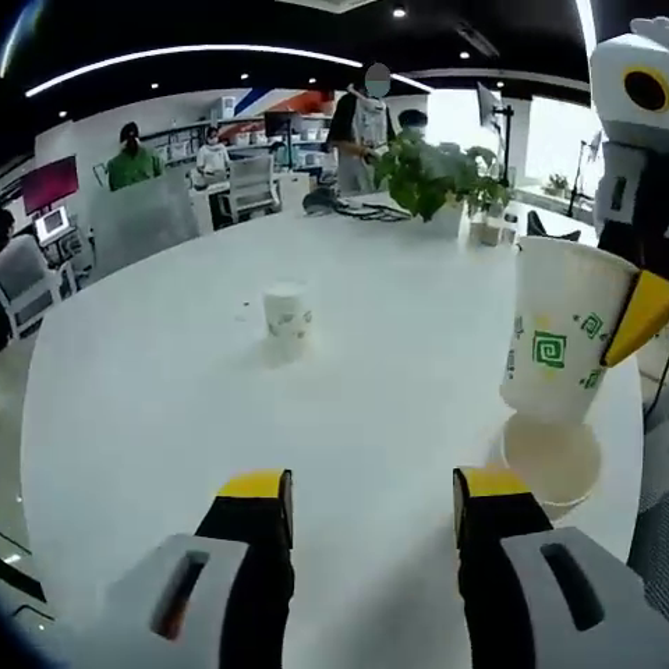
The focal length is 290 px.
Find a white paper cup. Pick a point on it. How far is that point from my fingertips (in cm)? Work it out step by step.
Where the fingertips would meet: pixel (365, 445), depth ≈ 12.4 cm
White paper cup: pixel (287, 310), depth ≈ 32.7 cm
Ahead = object depth − fingertip depth = 32.7 − 12.4 = 20.3 cm
Right of the fingertips ≈ -9.3 cm
Down from the fingertips ≈ -7.6 cm
Total distance = √(ahead² + right² + down²) = √(20.3² + (-9.3)² + (-7.6)²) = 23.6 cm
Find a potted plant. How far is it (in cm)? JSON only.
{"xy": [434, 180], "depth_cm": 66.9}
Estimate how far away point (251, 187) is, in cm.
246.4
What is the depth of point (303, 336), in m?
0.353
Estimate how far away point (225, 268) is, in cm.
60.7
